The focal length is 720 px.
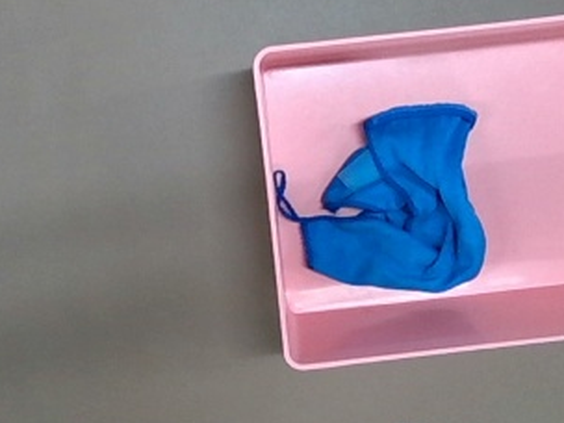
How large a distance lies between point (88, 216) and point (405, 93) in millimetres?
294

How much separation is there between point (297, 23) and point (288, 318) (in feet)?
0.815

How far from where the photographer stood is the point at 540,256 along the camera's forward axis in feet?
2.142

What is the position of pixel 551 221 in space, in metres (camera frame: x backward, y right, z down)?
(-0.647, 0.235, 0.008)

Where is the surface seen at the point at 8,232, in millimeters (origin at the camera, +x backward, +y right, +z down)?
(-617, -241, 19)

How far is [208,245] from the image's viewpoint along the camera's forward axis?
0.632 m

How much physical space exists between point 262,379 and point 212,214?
15.8cm

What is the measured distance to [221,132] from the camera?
61.5 centimetres

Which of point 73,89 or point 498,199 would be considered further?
point 498,199

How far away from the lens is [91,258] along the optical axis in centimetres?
62.7

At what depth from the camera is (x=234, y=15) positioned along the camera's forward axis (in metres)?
0.598

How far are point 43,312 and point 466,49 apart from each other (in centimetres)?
43.4

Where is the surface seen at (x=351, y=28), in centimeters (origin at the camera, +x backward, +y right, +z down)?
(-60.7, 5.8, -15.5)

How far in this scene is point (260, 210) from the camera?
0.629 m

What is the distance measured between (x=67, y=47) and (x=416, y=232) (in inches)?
13.21

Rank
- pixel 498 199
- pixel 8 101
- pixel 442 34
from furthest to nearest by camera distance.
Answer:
1. pixel 498 199
2. pixel 8 101
3. pixel 442 34

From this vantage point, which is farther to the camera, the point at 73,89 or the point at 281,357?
the point at 281,357

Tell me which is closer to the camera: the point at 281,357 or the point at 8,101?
the point at 8,101

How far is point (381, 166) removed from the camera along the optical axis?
24.04 inches

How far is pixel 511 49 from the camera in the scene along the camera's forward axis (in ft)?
2.028

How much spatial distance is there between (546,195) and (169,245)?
0.332 meters

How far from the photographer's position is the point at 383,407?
66.9 centimetres

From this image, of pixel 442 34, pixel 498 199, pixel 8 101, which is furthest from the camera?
pixel 498 199
